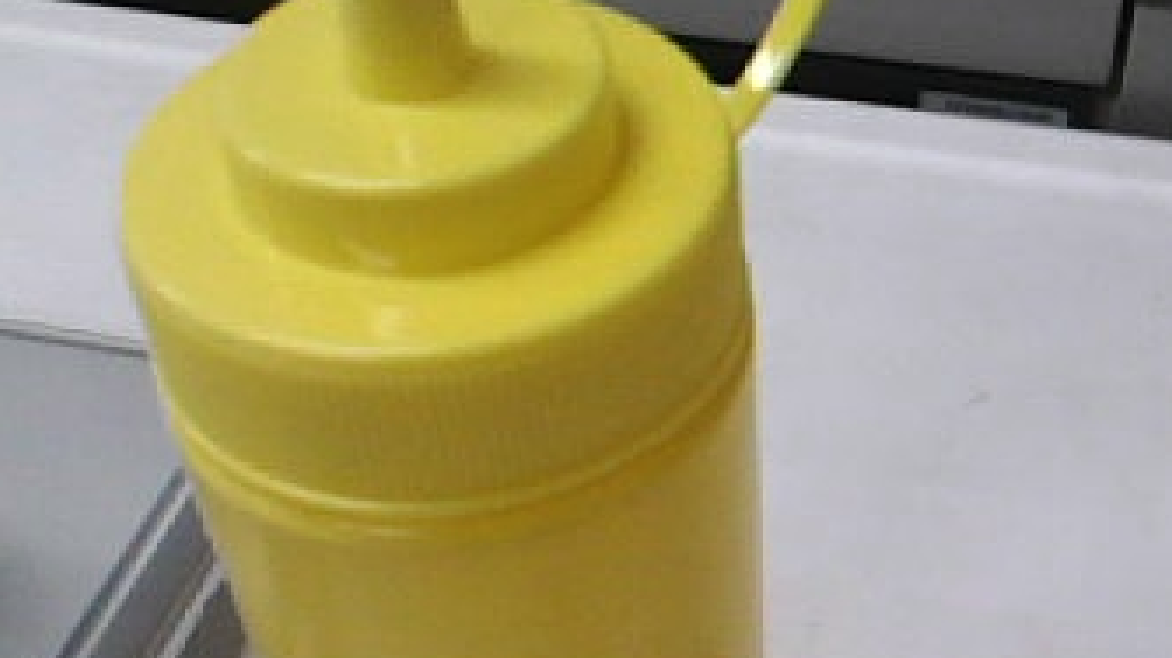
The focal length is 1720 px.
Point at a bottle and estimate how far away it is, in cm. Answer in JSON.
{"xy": [442, 267], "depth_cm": 15.4}
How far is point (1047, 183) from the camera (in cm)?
42.3
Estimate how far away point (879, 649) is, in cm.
32.8
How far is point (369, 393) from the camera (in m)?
0.152
